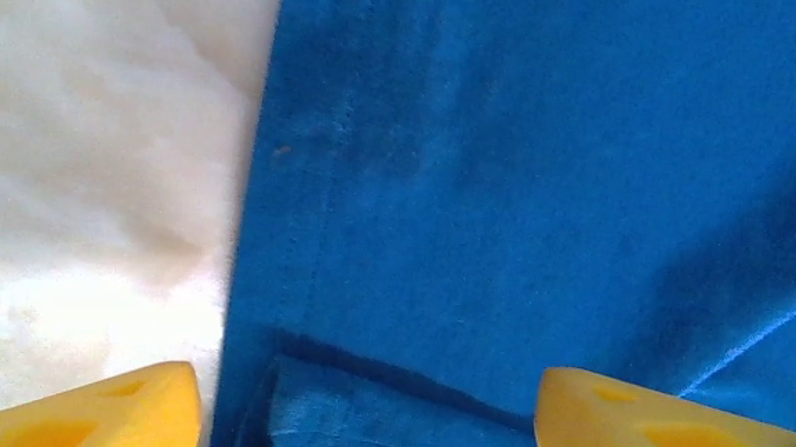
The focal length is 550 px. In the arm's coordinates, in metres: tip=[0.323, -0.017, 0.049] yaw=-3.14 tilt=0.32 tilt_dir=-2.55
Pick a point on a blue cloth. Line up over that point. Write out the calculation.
Blue cloth: pixel (533, 159)
Going straight down, the gripper lands at: (327, 300)
Offset right in the picture ≈ 0.048 m
Offset up in the picture ≈ 0.032 m
Picture right, in the arm's axes = (cos(yaw), sin(yaw)) = (cos(-3.14), sin(-3.14)) = (-1.000, -0.002)
Picture up, in the arm's axes = (-sin(yaw), cos(yaw)) = (0.002, -1.000)
Move = offset right × picture right + offset up × picture up = 0.048 × (-1.000, -0.002) + 0.032 × (0.002, -1.000) = (-0.048, -0.032) m
New position = tip + move = (0.323, -0.017) + (-0.048, -0.032) = (0.275, -0.049) m
Length of the move = √((-0.048)² + (-0.032)²) = 0.058 m
Already lined up (within 0.02 m)? 0.058 ≥ 0.02, so no
